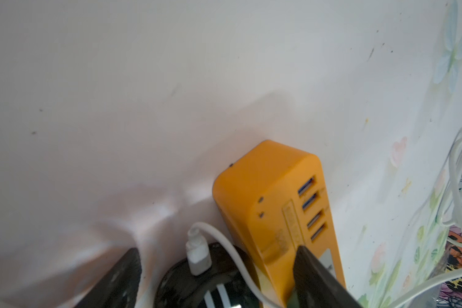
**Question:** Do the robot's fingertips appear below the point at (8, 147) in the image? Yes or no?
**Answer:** Yes.

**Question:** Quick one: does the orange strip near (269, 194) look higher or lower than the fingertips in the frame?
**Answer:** The orange strip near (269, 194) is higher in the frame.

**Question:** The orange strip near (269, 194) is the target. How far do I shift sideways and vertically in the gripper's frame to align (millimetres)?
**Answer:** The sideways and vertical offset from the gripper's axis to the orange strip near (269, 194) is 23 mm to the right and 26 mm up.

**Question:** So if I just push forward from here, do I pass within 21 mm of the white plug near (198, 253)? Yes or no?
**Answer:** Yes.

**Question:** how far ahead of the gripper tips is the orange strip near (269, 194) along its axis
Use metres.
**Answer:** Around 0.012 m to go.

